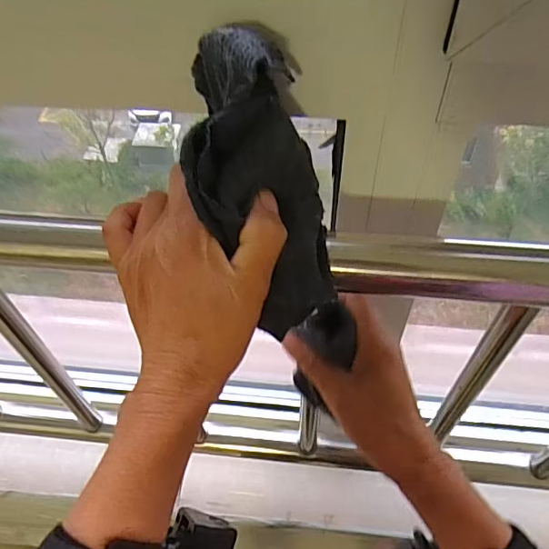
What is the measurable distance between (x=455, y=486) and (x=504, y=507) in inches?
17.06

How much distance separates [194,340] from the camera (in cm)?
25.5

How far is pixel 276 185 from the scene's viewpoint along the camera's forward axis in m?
0.277

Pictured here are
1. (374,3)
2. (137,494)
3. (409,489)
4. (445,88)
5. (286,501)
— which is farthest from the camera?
(286,501)

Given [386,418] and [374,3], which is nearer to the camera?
[374,3]

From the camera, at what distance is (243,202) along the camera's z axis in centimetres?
26.4

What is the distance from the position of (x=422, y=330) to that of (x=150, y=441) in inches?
18.69

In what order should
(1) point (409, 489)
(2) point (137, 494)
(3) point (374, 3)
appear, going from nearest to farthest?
(2) point (137, 494) → (3) point (374, 3) → (1) point (409, 489)

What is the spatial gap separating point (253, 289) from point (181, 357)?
0.162ft

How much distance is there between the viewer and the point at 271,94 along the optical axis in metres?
0.253

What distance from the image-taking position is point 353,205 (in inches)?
14.05

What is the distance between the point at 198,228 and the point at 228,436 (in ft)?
1.316

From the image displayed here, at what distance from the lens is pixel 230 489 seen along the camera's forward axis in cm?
67.7

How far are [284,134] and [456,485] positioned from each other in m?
0.236

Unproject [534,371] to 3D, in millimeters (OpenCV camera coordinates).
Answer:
(391, 146, 767)

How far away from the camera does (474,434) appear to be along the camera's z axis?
688 millimetres

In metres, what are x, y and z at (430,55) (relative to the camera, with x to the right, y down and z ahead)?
(0.081, -0.113, 0.263)

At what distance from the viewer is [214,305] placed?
25.6 cm

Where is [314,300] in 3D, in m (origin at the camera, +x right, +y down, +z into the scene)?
(0.022, 0.014, 0.283)

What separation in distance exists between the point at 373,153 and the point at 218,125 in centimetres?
11.4

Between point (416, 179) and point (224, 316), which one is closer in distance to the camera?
point (224, 316)

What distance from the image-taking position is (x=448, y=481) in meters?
0.316

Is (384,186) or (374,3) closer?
(374,3)
